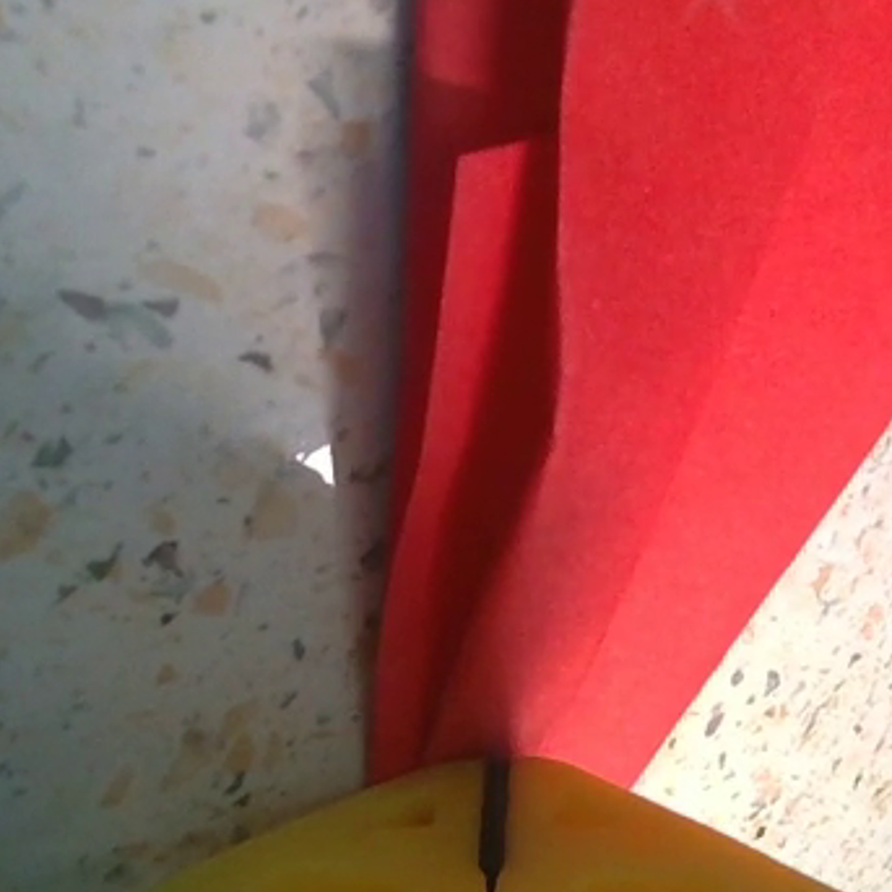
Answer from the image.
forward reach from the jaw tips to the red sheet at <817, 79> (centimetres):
2.1
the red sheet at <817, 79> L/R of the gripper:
right
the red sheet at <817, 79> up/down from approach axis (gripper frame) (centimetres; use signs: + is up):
6.2
